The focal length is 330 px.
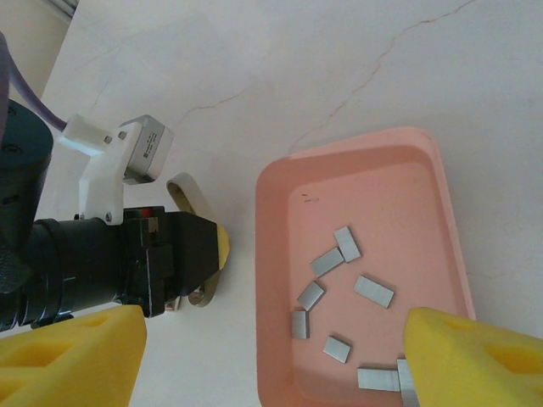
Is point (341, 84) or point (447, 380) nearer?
point (447, 380)

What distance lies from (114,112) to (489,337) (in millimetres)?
514

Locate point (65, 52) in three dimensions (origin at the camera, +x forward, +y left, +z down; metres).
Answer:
(0.623, 0.385, -0.284)

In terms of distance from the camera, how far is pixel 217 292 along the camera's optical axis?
0.988 ft

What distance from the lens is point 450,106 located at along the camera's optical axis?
9.79 inches

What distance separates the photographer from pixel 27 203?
0.441 ft

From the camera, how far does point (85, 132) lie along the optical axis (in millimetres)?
216

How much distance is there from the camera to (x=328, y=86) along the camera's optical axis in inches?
12.13

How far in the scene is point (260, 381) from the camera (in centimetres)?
21.2

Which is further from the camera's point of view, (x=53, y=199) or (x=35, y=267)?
(x=53, y=199)

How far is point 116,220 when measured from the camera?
0.21m

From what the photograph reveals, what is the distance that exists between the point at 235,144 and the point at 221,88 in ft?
0.27

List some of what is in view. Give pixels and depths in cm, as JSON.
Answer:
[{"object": "pink tray", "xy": [356, 144], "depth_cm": 23.6}]

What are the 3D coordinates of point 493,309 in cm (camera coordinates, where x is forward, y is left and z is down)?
(19.9, -13.5, 6.4)

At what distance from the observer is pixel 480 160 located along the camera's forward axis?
227 mm

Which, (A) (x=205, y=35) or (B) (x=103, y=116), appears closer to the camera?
(A) (x=205, y=35)

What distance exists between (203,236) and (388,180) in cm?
14.5
